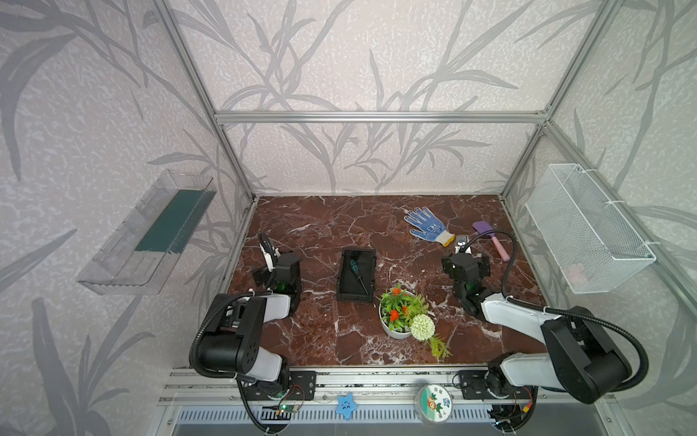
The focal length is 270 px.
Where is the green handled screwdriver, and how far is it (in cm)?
(353, 264), 97.8 cm
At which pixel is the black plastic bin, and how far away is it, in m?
(356, 280), 0.960 m
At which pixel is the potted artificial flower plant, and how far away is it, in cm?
(404, 313), 70.0 cm
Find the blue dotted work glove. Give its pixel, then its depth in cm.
(431, 230), 110.7 cm
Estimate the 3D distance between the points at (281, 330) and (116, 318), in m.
0.41
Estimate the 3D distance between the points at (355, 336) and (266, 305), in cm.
42.4
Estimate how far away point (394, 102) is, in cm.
95.0
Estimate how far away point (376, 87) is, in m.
0.91
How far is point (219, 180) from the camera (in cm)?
103.7
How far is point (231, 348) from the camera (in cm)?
44.3
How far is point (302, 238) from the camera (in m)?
1.09
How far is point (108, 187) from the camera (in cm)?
59.3
